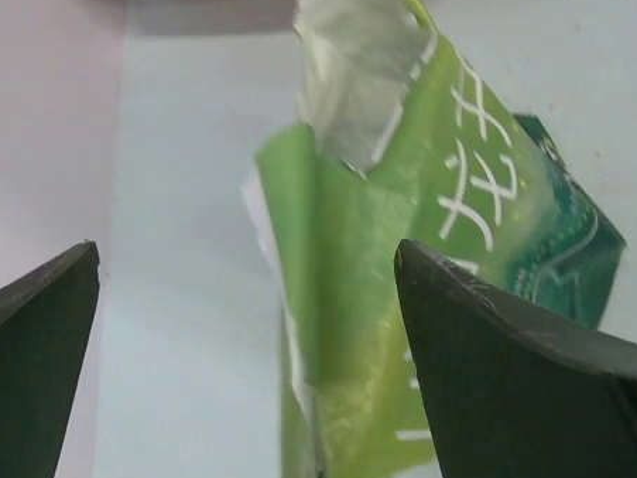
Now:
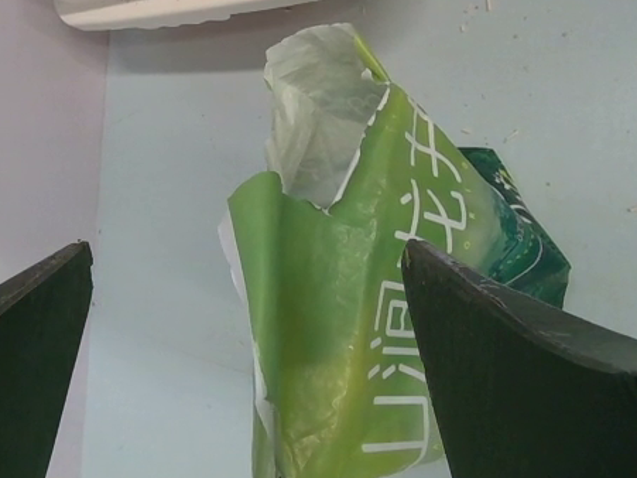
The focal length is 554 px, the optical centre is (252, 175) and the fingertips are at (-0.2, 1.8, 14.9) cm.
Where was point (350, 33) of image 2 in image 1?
out of view
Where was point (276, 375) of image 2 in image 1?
[314, 355]
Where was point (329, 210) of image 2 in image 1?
[366, 173]
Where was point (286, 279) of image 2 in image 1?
[321, 246]
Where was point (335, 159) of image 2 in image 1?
[368, 122]
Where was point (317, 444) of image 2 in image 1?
[348, 430]
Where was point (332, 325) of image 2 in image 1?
[367, 301]
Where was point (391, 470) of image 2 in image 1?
[425, 459]
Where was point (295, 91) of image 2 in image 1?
[328, 45]
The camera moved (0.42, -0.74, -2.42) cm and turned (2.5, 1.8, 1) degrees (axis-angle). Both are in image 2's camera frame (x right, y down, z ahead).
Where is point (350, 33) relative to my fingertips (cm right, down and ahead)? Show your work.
Match in image 1: out of view, so can't triangulate
Depth ≈ 25.9 cm
Right of the camera = (x − centre x) × depth ÷ focal length = (350 − 252) × 25.9 ÷ 554 = 4.6 cm
Down from the camera = (y − centre y) × depth ÷ focal length = (33 − 175) × 25.9 ÷ 554 = -6.6 cm
Offset = (right, down, depth) − fingertips = (4.6, -6.6, 25.9) − (-0.2, 1.8, 14.9) = (4.8, -8.4, 11.0) cm
Is that point where the fingertips would close? no
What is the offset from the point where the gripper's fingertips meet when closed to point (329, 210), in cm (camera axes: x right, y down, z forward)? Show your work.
Match in image 1: (366, 173)
Lens distortion: small
Corrected for the turn = (366, 173) rotated by (-2.5, -1.8, -1) degrees = (348, 195)
Disparity in x = 348 − 329 = 19 px
Pixels from centre = 348 − 252 = 96 px
Depth = (focal length × move right − pixels from centre × move ahead) ÷ disparity = (554 × 0.42 − 96 × (-2.42)) ÷ 19 = (232.68 − (-232.32)) ÷ 19 = 465 ÷ 19 = 24.5 cm
Right of the camera = (x − centre x) × depth ÷ focal length = (329 − 252) × 24.5 ÷ 554 = 3.4 cm
Down from the camera = (y − centre y) × depth ÷ focal length = (210 − 175) × 24.5 ÷ 554 = 1.5 cm
Offset = (right, down, depth) − fingertips = (3.4, 1.5, 24.5) − (-0.2, 1.8, 14.9) = (3.6, -0.3, 9.6) cm
Is that point where the fingertips would close? no
